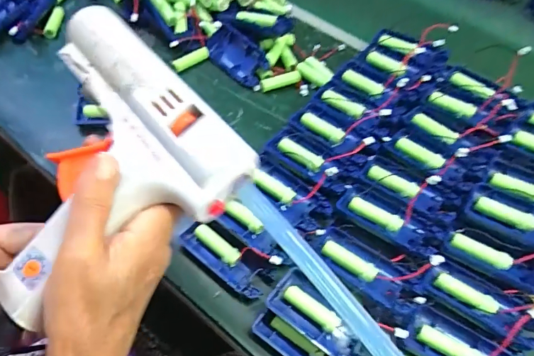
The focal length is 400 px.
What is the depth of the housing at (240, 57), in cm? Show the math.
Opposite edges: (206, 41), (259, 80)
Physical size ≈ 8.4 cm
Size in the image = √((259 - 206)² + (80 - 41)²) = 66 px
Depth = focal length × physical size / size in the image = 400 × 8.4 / 66 = 50.9 cm
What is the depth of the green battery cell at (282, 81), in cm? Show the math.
Opposite edges: (259, 86), (301, 76)
Physical size ≈ 5.3 cm
Size in the image = √((301 - 259)² + (86 - 76)²) = 43 px
Depth = focal length × physical size / size in the image = 400 × 5.3 / 43 = 49.3 cm
